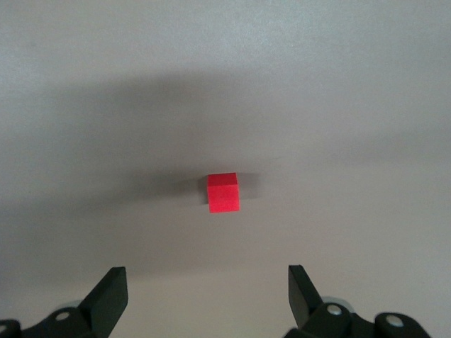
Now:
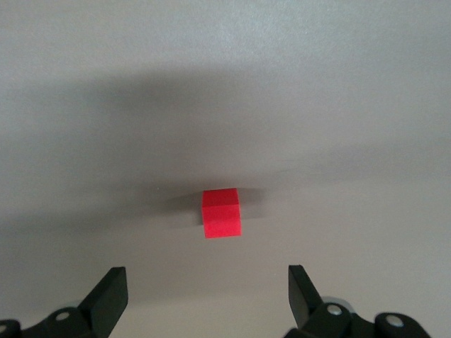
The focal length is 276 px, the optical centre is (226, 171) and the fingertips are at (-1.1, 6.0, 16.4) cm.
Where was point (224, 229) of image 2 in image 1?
[226, 205]
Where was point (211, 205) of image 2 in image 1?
[214, 185]
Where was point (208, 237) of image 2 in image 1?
[212, 211]
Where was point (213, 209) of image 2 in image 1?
[216, 188]
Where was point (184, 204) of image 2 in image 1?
[190, 185]
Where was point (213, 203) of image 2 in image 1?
[215, 184]
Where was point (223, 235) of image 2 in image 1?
[225, 210]
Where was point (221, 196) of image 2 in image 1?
[222, 179]
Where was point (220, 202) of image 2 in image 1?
[222, 183]
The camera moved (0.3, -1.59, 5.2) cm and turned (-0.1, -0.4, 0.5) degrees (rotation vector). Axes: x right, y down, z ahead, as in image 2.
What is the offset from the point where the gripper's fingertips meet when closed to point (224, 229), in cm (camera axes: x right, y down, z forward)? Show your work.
Match in image 1: (226, 205)
Lens distortion: small
With the camera's turn undone = (226, 205) rotated by (0.1, 0.4, -0.5) degrees = (228, 205)
Parallax in y = 205 - 229 = -24 px
Pixels from centre = 205 - 171 = 34 px
Depth = (focal length * move down - pixels from centre * move ahead) / parallax = (276 * (-1.59) - 34 * 5.2) / (-24) = (-438.84 - 176.8) / (-24) = -615.64 / (-24) = 25.7 cm
Right of the camera = (x - centre x) * depth / focal length = (224 - 226) * 25.7 / 276 = -0.2 cm
Down from the camera = (y - centre y) * depth / focal length = (229 - 171) * 25.7 / 276 = 5.4 cm
Offset = (right, down, depth) - fingertips = (-0.2, 5.4, 25.7) - (-1.1, 6.0, 16.4) = (0.9, -0.6, 9.3) cm
Is that point where the fingertips would close? no
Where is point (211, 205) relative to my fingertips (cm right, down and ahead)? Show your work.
Match in image 1: (214, 185)
Lens distortion: small
With the camera's turn undone = (214, 185) rotated by (0.1, 0.4, -0.5) degrees = (216, 185)
Parallax in y = 185 - 205 = -20 px
Pixels from centre = 185 - 171 = 14 px
Depth = (focal length * move down - pixels from centre * move ahead) / parallax = (276 * (-1.59) - 14 * 5.2) / (-20) = (-438.84 - 72.8) / (-20) = -511.64 / (-20) = 25.6 cm
Right of the camera = (x - centre x) * depth / focal length = (211 - 226) * 25.6 / 276 = -1.4 cm
Down from the camera = (y - centre y) * depth / focal length = (205 - 171) * 25.6 / 276 = 3.2 cm
Offset = (right, down, depth) - fingertips = (-1.4, 3.2, 25.6) - (-1.1, 6.0, 16.4) = (-0.3, -2.8, 9.2) cm
Is that point where the fingertips would close? no
